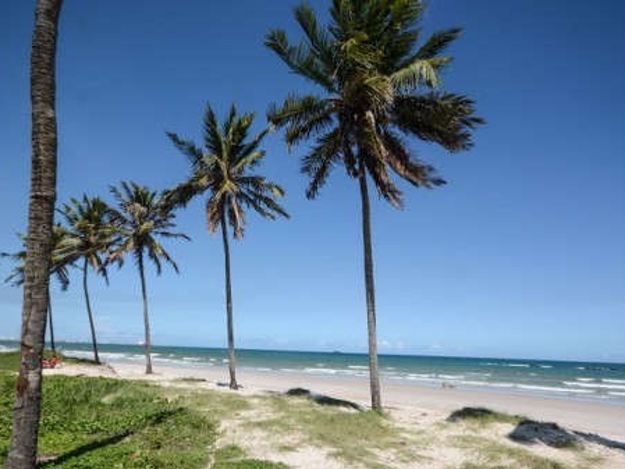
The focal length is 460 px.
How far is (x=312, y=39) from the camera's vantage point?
13.7m

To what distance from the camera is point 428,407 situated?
23.2 meters

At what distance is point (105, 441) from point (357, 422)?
5.78m

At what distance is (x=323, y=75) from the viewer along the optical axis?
1372cm

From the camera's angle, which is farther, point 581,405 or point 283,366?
point 283,366

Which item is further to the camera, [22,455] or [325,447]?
[325,447]

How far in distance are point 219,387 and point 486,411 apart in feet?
35.2

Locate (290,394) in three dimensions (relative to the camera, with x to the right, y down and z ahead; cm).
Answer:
(-80, 577, 1670)

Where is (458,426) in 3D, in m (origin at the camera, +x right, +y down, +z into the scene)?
(3.73, 4.89, 11.77)

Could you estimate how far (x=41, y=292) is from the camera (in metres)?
6.97

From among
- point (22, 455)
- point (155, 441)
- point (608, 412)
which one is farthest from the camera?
point (608, 412)

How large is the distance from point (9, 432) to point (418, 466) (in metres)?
8.25

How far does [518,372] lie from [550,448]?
6938 centimetres

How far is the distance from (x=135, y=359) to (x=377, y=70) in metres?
73.9

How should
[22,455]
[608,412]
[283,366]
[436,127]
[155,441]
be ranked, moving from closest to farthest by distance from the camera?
[22,455]
[155,441]
[436,127]
[608,412]
[283,366]

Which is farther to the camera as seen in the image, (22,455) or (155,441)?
(155,441)

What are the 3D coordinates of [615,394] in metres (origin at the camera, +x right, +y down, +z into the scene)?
(23.84, 12.55, 36.13)

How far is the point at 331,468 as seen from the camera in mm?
8218

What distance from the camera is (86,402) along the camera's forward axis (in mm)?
13711

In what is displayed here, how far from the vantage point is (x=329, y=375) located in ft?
169

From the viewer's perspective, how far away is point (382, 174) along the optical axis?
44.5 ft

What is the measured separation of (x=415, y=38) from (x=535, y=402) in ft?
77.5

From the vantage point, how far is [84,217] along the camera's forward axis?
34.4m
